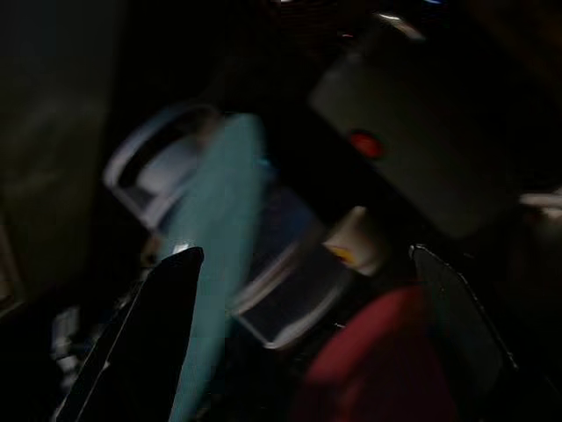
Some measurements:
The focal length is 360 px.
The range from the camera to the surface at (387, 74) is 373 millimetres.
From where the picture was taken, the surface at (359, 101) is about 374 millimetres away.
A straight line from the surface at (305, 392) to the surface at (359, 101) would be 309 millimetres long.
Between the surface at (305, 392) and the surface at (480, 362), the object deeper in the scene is the surface at (305, 392).
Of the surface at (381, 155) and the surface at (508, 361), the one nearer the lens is the surface at (508, 361).
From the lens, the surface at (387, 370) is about 317 millimetres away.
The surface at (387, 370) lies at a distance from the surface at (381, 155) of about 215 millimetres.
